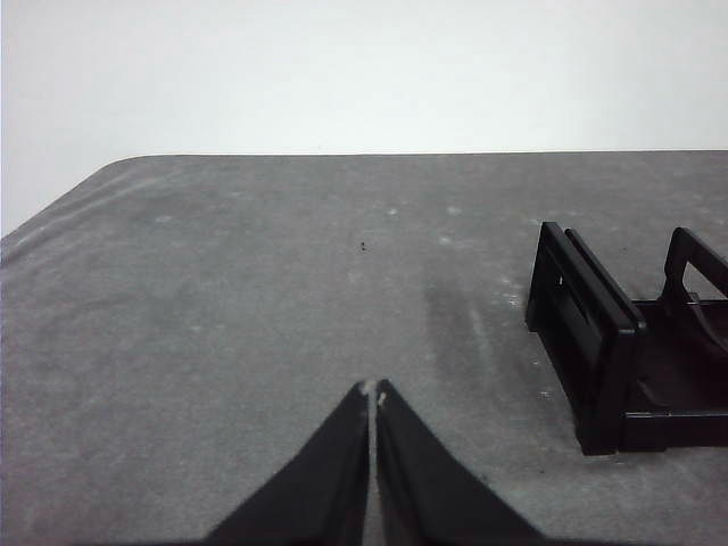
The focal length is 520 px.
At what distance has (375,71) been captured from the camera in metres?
0.657

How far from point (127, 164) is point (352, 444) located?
714 millimetres

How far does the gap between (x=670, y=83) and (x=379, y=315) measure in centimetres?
54.6

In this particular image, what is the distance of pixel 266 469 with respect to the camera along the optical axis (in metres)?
0.262

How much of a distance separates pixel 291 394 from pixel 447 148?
0.489 m

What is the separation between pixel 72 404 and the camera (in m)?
0.305

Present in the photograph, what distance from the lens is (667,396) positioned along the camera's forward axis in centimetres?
29.8

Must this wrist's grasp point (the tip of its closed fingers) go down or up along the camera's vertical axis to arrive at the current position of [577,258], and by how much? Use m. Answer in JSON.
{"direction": "up", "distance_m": 0.038}

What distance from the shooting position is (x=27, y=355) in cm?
34.6

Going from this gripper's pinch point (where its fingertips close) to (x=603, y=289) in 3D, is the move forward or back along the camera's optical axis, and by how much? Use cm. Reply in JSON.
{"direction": "forward", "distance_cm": 13.4}

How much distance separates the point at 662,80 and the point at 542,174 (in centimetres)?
20.6

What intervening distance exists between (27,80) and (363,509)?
0.764m

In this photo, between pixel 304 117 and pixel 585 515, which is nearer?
pixel 585 515

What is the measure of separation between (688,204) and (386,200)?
0.322 meters

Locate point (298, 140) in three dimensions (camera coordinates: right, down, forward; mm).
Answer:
(-100, -180, 699)

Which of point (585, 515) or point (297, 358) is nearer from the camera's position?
point (585, 515)

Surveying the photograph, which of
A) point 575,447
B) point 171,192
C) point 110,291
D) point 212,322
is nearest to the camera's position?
point 575,447

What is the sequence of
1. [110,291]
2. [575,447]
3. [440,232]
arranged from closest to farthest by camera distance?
[575,447], [110,291], [440,232]

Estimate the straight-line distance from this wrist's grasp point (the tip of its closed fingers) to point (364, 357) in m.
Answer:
0.216

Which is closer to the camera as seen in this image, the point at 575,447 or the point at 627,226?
the point at 575,447

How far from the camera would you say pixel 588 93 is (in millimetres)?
671

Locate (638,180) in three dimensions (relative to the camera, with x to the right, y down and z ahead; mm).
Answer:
(316, -111, 617)

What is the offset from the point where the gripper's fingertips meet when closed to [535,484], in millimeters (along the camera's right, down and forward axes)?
(78, 73, 129)

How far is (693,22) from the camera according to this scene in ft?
2.066

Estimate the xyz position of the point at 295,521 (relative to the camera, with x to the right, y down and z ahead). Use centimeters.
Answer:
(-1.1, 3.4, 7.1)

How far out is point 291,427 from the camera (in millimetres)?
286

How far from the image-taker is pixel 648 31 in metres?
0.636
